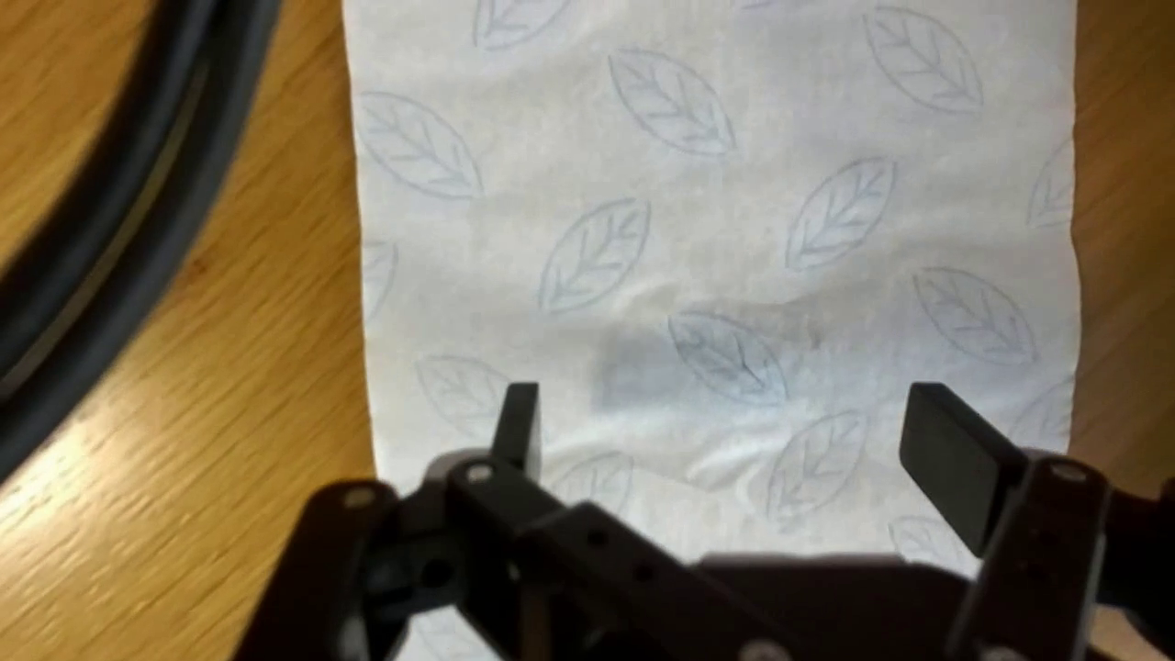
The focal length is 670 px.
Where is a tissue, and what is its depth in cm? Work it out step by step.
Position in the image: (697, 230)
Edge pixels: (363, 286), (1079, 286)
Size in the image = 1079 - 363 = 716 px
Physical size: about 19.8 cm
Depth = focal length * physical size / size in the image = 670 * 19.8 / 716 = 18.5 cm
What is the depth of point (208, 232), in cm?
17.9
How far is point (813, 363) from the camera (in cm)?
18.9
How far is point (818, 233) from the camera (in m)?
0.18
